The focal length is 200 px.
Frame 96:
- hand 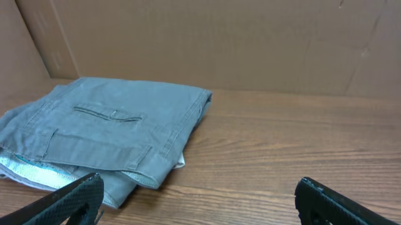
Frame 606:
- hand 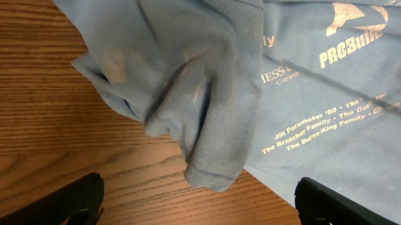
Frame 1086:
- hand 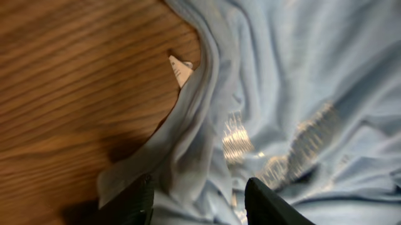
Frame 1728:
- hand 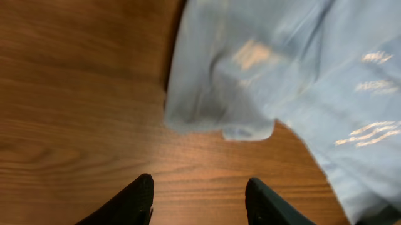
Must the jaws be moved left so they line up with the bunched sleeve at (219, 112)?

no

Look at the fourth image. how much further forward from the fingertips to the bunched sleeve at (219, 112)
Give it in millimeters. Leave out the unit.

90

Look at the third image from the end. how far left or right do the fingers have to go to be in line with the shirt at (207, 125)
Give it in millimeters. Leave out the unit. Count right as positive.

+4

